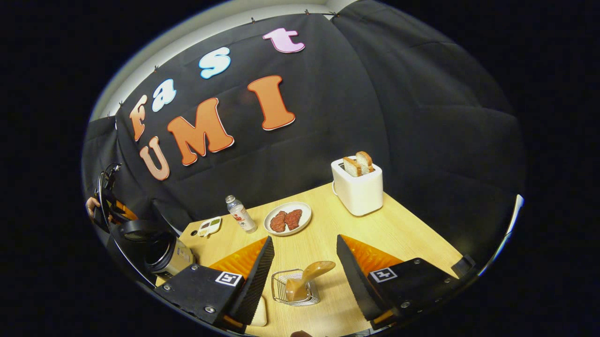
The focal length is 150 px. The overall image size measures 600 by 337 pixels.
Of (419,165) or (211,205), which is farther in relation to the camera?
(211,205)

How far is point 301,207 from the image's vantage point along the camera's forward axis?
624mm

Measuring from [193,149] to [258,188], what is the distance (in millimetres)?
439

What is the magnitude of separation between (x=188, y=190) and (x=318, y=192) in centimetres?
76.5

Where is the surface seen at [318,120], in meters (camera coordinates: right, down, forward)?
(0.086, -0.274, 0.680)

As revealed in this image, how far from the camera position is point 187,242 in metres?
0.556

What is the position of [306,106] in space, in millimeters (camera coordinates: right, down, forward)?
(24, -349, 646)

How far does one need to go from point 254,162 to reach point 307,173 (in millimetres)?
272

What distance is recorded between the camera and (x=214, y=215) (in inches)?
31.68

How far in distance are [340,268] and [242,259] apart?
32.1cm

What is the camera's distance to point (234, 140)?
0.662m

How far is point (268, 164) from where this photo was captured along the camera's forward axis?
2.389ft

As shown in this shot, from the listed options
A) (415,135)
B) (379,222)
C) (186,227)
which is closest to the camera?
(379,222)

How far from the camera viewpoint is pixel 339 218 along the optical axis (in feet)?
1.648

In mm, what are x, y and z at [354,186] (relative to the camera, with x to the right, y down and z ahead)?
(160, 53, 429)

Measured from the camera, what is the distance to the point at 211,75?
0.514 m

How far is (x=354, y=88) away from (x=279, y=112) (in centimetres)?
41.2

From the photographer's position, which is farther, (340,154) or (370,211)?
(340,154)

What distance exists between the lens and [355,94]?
640mm

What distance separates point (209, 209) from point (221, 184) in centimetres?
24.0

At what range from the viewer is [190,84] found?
0.502 meters

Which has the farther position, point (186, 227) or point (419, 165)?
point (186, 227)

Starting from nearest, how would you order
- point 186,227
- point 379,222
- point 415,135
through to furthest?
point 379,222 → point 415,135 → point 186,227
